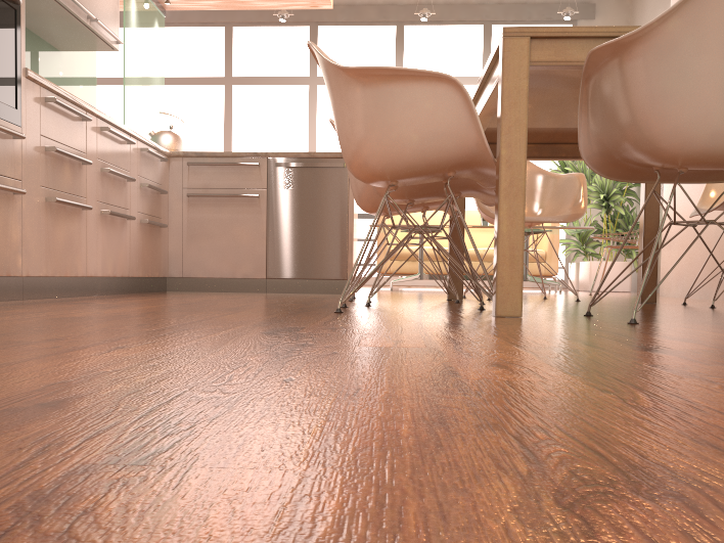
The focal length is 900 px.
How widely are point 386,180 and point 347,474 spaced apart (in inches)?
95.0

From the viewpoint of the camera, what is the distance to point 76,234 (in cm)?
406

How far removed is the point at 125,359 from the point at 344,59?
33.3ft

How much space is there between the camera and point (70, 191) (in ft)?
13.1

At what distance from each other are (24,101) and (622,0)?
8871 mm

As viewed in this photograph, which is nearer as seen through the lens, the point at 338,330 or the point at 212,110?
the point at 338,330

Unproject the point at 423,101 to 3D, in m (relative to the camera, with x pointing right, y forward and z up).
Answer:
(0.18, 2.69, 0.49)

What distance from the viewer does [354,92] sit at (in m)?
2.75

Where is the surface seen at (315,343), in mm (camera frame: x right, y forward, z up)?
(-75, 1442, -115)

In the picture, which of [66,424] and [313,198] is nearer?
[66,424]

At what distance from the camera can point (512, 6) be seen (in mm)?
10825

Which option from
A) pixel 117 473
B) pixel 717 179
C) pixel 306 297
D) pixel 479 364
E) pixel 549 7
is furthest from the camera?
pixel 549 7

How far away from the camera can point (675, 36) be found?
2.31m

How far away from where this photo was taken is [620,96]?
8.12ft

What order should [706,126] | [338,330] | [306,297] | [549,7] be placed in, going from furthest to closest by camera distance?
1. [549,7]
2. [306,297]
3. [706,126]
4. [338,330]

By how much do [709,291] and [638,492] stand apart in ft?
18.9

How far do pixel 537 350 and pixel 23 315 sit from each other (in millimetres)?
1377

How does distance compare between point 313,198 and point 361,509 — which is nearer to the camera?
point 361,509

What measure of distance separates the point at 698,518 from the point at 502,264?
2203 mm

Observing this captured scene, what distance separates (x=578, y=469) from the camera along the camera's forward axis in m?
0.51

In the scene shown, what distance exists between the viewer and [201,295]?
16.1 ft

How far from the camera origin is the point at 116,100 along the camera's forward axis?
10985 millimetres

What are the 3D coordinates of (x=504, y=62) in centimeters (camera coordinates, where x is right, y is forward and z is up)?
(40, 260, 58)
